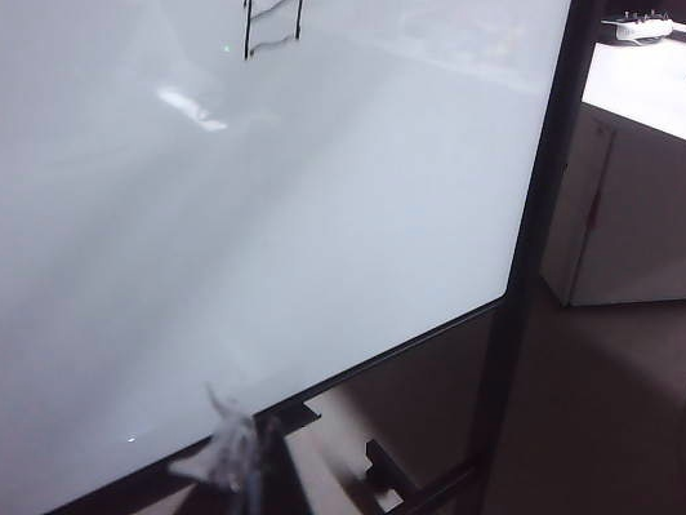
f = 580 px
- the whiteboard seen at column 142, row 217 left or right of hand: Left.
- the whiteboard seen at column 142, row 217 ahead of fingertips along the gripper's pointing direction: 30 centimeters.
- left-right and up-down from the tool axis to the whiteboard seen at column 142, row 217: 12 centimeters to the left; 13 centimeters down.
